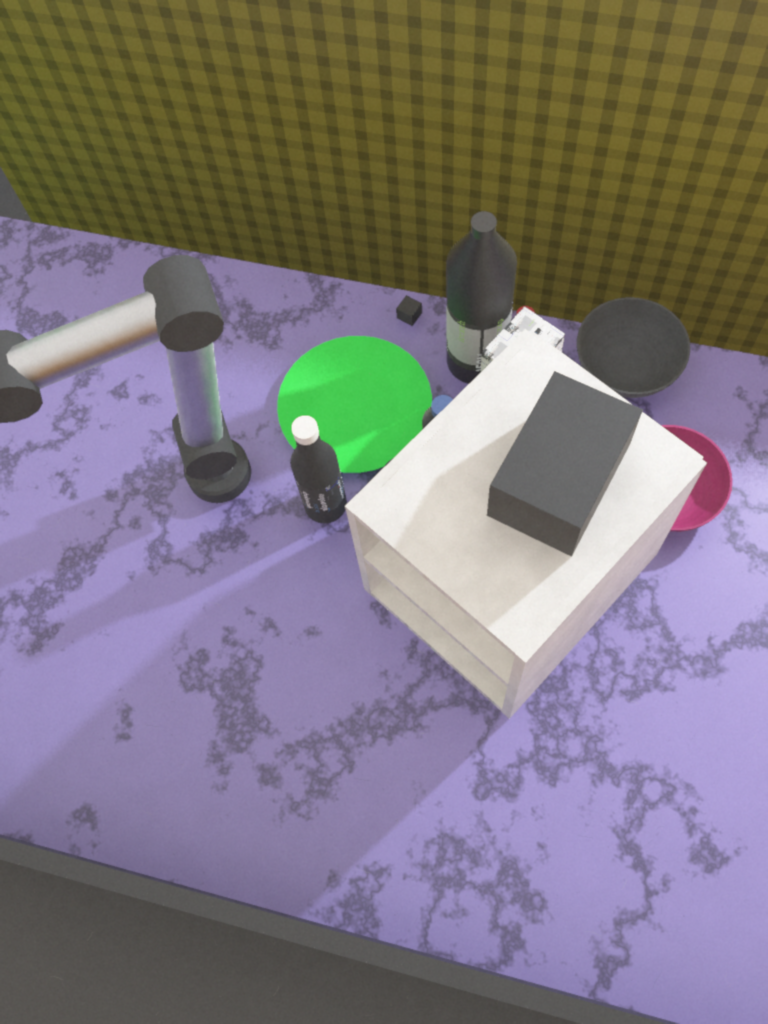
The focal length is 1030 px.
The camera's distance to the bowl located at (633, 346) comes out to 1.49 m.
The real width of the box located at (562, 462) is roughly 0.10 m.
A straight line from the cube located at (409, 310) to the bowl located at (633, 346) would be 0.33 m long.
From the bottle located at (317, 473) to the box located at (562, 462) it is 0.36 m.
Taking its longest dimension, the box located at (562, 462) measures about 0.17 m.
